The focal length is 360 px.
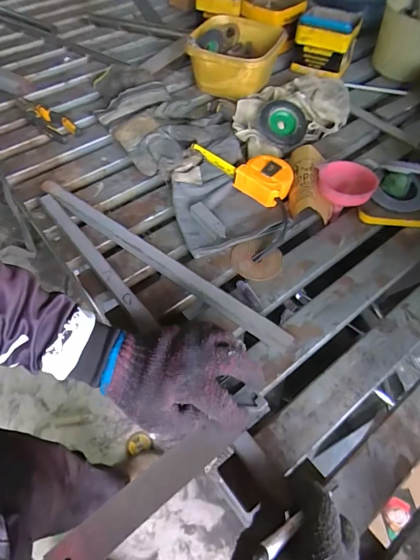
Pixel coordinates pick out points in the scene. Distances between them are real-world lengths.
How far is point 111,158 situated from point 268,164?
27.9 cm

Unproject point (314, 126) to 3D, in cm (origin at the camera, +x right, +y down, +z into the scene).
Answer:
(18.7, -27.6, 65.0)

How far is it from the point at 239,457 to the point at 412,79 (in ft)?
2.71

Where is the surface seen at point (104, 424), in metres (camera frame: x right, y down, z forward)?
(-0.345, 0.472, 1.186)

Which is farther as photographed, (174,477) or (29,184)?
(29,184)

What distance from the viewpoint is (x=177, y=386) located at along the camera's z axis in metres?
0.33

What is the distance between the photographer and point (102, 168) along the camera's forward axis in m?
0.63

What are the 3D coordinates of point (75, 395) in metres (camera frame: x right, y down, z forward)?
(-0.459, 0.393, 1.233)

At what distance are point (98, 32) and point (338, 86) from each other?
0.61 metres

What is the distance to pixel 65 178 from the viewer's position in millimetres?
611

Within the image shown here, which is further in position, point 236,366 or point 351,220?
point 351,220

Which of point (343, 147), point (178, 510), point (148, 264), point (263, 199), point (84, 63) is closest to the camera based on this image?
point (148, 264)

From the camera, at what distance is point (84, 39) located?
0.89 meters

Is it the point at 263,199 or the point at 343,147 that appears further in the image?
the point at 343,147

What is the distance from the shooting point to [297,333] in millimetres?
444

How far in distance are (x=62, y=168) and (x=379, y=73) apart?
69.3 cm

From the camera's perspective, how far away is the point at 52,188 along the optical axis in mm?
569

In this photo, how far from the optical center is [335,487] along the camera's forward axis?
35.3cm

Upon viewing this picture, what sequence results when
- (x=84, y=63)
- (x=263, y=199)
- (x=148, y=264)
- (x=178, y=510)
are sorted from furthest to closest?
(x=178, y=510) > (x=84, y=63) > (x=263, y=199) > (x=148, y=264)

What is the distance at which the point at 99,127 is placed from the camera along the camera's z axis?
26.85 inches

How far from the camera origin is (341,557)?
26.2 centimetres

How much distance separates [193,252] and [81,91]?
1.638 feet

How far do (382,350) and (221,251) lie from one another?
244mm
